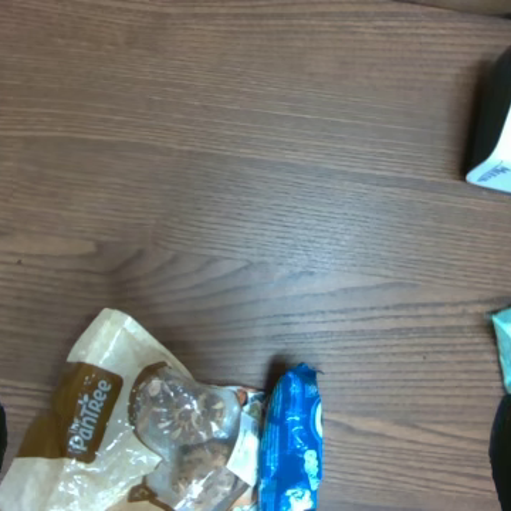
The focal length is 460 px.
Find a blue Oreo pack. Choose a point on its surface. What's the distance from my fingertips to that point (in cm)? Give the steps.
Where the fingertips would meet: pixel (238, 419), depth: about 9.5 cm
Blue Oreo pack: pixel (291, 437), depth: about 35.0 cm
Ahead = object depth - fingertip depth = 35.0 - 9.5 = 25.5 cm
Right of the fingertips: about 3.8 cm
Down from the fingertips: about 10.4 cm
Total distance = sqrt(ahead^2 + right^2 + down^2) = sqrt(25.5^2 + 3.8^2 + 10.4^2) = 27.8 cm
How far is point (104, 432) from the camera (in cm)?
34.1
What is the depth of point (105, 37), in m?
0.404
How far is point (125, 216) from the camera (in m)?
0.396
